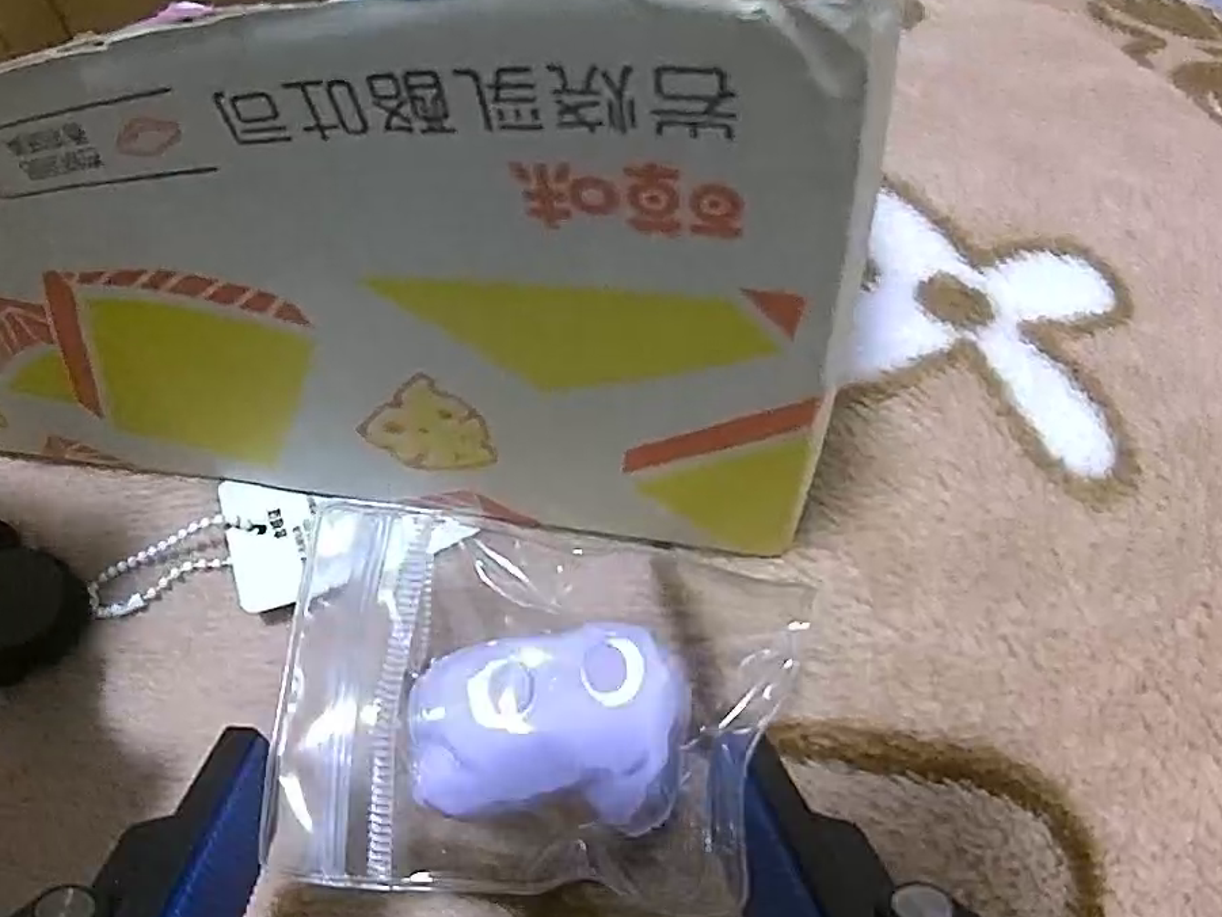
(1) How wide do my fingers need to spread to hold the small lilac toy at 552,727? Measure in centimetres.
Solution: 2.7 centimetres
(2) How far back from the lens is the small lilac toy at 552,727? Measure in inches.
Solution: 4.8 inches
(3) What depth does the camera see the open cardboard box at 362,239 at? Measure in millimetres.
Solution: 98 millimetres
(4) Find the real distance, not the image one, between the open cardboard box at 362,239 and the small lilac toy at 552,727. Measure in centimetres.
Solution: 7.4 centimetres
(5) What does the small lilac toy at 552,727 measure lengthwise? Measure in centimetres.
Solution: 4.5 centimetres
